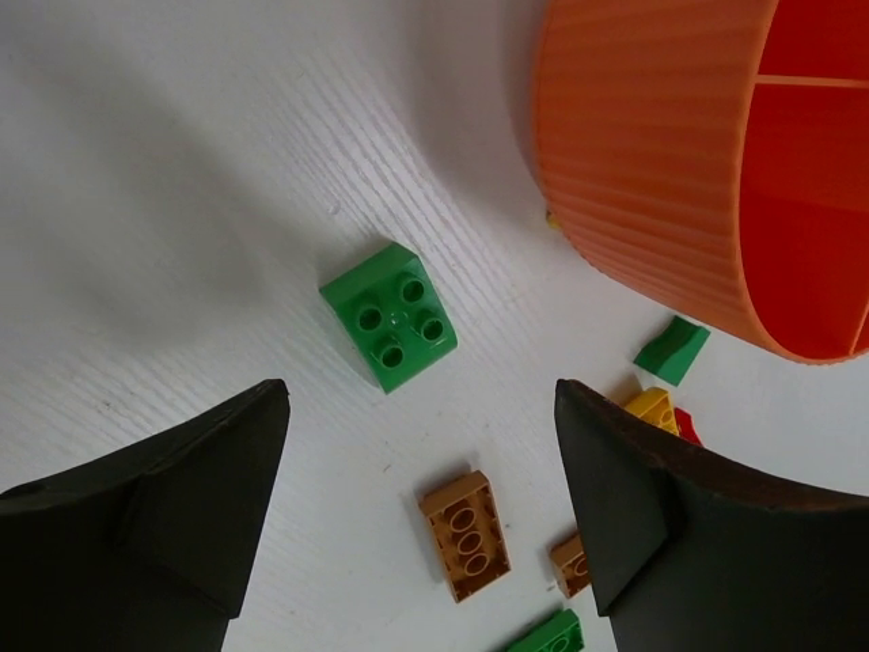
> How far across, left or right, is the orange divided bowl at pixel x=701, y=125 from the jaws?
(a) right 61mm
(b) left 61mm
a
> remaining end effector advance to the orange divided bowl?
21mm
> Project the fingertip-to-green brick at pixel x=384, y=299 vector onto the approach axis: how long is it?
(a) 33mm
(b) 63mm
a
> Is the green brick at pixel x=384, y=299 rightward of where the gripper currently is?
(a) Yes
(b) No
b
